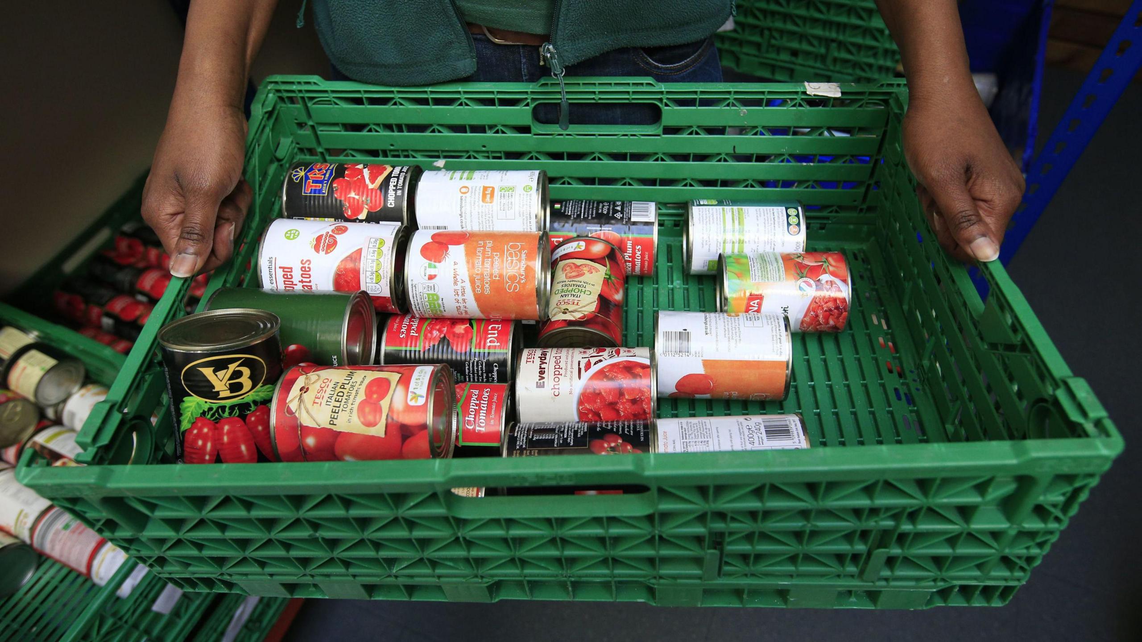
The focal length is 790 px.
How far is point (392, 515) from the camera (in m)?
0.397
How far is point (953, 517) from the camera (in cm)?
39.1
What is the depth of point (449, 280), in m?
0.559
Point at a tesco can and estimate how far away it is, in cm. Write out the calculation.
Pixel: (335, 259)
Endpoints: (258, 250), (403, 266)
Apparent span = √((403 - 258)² + (266 - 250)²) = 146 px
Actual span ≈ 10.6 cm
Depth = focal length × actual span / apparent span = 790 × 10.6 / 146 = 57.4 cm
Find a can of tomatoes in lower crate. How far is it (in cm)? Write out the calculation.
Pixel: (364, 412)
Endpoints: (271, 417), (453, 410)
Apparent span = √((453 - 271)² + (417 - 410)²) = 182 px
Actual span ≈ 10.4 cm
Depth = focal length × actual span / apparent span = 790 × 10.4 / 182 = 45.1 cm
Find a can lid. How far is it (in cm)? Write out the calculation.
Pixel: (218, 329)
Endpoints: (159, 337), (280, 321)
Apparent span = √((280 - 159)² + (337 - 321)²) = 122 px
Actual span ≈ 7.5 cm
Depth = focal length × actual span / apparent span = 790 × 7.5 / 122 = 48.6 cm
